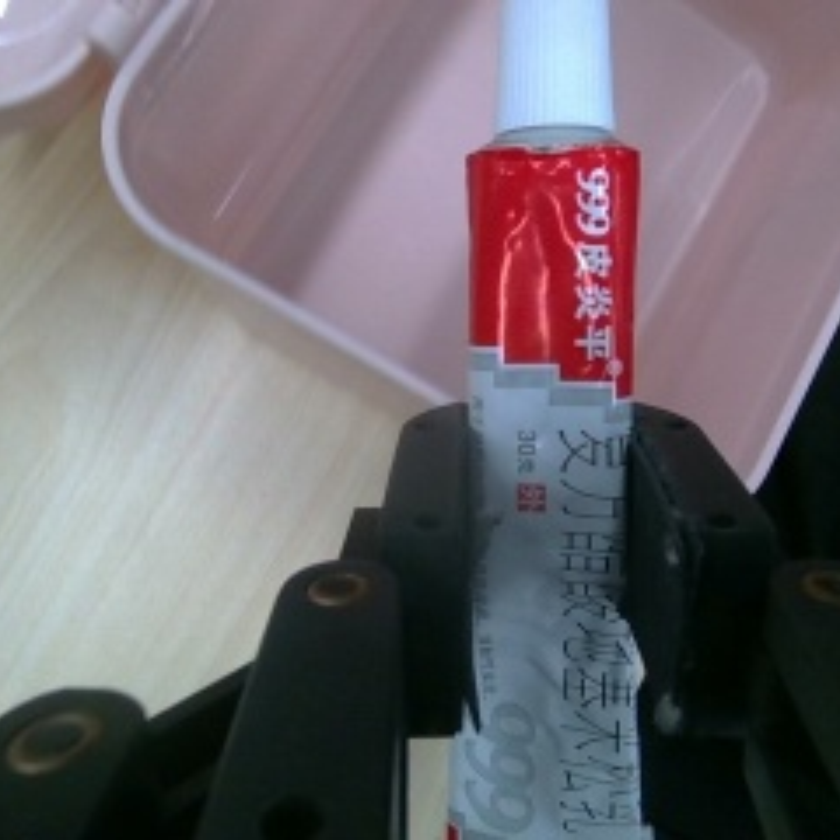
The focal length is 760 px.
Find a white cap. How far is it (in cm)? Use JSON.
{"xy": [554, 64], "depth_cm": 9.5}
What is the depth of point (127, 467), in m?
0.266
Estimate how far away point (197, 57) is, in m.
0.184
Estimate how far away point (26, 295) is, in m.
0.262
